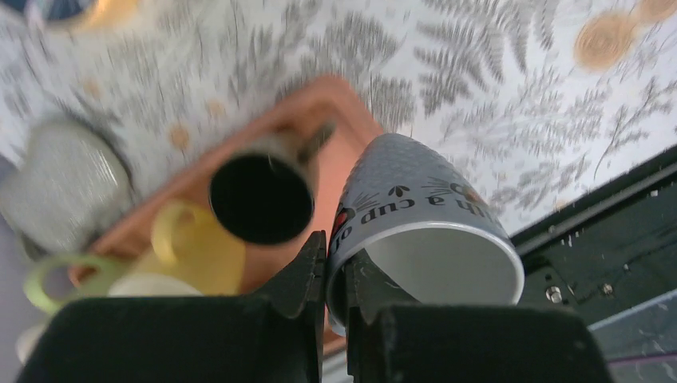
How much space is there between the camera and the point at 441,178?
0.12 meters

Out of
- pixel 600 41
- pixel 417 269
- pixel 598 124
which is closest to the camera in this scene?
pixel 417 269

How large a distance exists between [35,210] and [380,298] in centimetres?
39.5

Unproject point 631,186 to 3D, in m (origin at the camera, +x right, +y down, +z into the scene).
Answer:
(0.262, -0.008, 0.305)

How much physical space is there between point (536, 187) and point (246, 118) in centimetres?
26.6

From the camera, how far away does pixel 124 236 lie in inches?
12.90

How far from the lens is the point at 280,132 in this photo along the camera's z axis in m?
0.25

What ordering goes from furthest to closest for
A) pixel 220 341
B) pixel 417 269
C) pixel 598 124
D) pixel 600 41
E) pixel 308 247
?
pixel 598 124
pixel 600 41
pixel 417 269
pixel 308 247
pixel 220 341

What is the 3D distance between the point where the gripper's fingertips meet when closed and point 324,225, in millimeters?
172

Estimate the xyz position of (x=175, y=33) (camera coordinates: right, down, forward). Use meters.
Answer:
(-0.131, -0.128, 0.270)

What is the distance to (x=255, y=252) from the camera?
33.9cm

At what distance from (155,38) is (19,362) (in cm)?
30.4

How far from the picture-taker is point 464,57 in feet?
0.87

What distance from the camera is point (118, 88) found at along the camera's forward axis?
0.955 feet

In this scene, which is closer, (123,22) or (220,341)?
(220,341)

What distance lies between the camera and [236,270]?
0.909ft

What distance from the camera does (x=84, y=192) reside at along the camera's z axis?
31.8 centimetres

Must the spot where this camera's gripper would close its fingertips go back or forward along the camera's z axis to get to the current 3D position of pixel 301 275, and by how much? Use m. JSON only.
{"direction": "back", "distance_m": 0.056}

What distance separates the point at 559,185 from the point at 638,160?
6.5 centimetres

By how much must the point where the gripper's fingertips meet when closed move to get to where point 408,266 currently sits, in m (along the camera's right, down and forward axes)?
(0.033, 0.014, 0.006)

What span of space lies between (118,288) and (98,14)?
0.621 feet

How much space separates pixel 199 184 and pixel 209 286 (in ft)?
0.32

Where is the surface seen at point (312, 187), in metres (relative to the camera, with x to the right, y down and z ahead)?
(-0.017, -0.005, 0.207)

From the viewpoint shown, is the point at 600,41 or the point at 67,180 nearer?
the point at 600,41

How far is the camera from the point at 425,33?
0.26m

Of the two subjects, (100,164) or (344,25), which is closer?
(344,25)

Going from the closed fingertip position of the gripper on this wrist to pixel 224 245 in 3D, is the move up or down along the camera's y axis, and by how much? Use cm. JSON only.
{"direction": "down", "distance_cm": 2.2}
